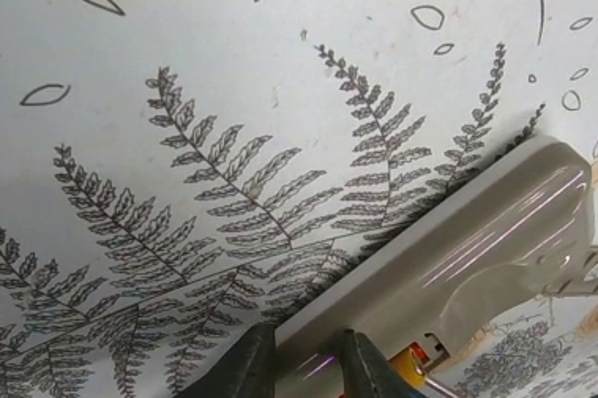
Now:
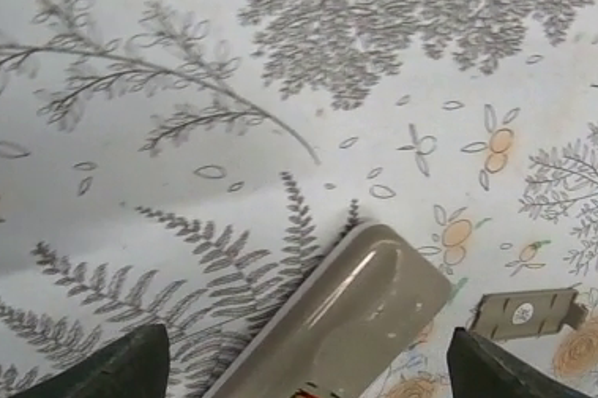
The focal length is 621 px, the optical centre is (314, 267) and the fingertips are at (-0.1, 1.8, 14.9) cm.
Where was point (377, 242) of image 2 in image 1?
[564, 167]
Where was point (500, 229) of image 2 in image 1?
out of view
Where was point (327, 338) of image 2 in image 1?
[470, 281]
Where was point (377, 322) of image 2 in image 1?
[524, 269]
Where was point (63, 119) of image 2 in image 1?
out of view
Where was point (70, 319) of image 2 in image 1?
[159, 203]
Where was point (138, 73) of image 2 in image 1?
out of view
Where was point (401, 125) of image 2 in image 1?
out of view
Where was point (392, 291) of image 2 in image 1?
[556, 233]
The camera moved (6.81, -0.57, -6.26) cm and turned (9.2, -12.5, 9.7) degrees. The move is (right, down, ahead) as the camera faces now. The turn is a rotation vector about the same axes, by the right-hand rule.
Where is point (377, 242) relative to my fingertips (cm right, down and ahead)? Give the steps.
Same point in image 1: (564, 167)
Lens distortion: small
Corrected for the turn = (564, 167) rotated by (-9.2, 12.5, -9.7) degrees = (717, 205)
Parallax in x = 717 − 377 = 340 px
Pixels from centre = 717 − 314 = 403 px
Depth = (focal length × move right − pixels from centre × move ahead) / parallax = (621 × 6.81 − 403 × (-6.26)) / 340 = (4229.01 − (-2522.78)) / 340 = 6751.79 / 340 = 19.9 cm
Right of the camera = (x − centre x) × depth / focal length = (377 − 314) × 19.9 / 621 = 2.0 cm
Down from the camera = (y − centre y) × depth / focal length = (242 − 267) × 19.9 / 621 = -0.8 cm
Offset = (right, down, depth) − fingertips = (2.0, -0.8, 19.9) − (-0.1, 1.8, 14.9) = (2.1, -2.6, 5.0) cm
Between the fingers? no
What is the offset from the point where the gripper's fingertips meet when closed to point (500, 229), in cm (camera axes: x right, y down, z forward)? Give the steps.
Same point in image 1: out of view, so can't triangulate
Estimated depth ≈ 23.9 cm
Right of the camera = (x − centre x) × depth / focal length = (500 − 314) × 23.9 / 621 = 7.2 cm
Down from the camera = (y − centre y) × depth / focal length = (229 − 267) × 23.9 / 621 = -1.5 cm
Offset = (right, down, depth) − fingertips = (7.2, -1.5, 23.9) − (-0.1, 1.8, 14.9) = (7.3, -3.3, 9.0) cm
Between the fingers? no
